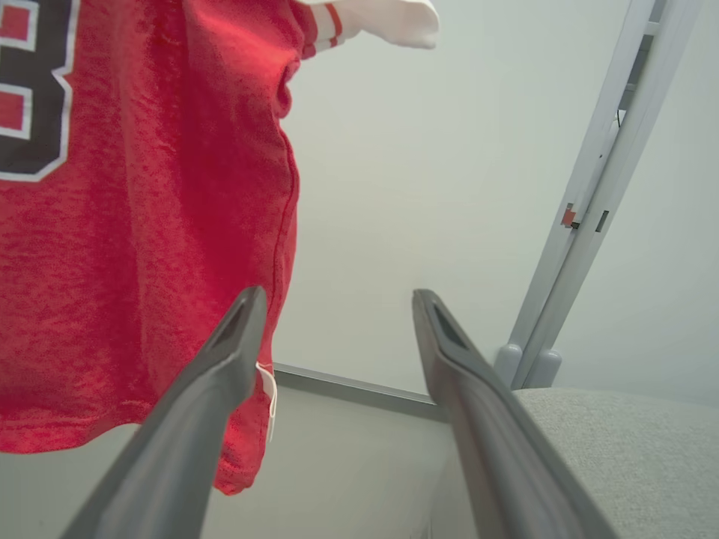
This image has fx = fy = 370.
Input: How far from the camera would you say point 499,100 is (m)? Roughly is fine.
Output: about 0.52 metres
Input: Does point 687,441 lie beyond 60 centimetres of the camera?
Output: no
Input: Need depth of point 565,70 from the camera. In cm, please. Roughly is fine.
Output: about 50 centimetres
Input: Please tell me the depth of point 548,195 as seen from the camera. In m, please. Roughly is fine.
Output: about 0.57 metres
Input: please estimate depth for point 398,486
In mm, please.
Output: about 622 millimetres
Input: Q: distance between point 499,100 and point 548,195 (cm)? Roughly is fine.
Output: about 16 centimetres
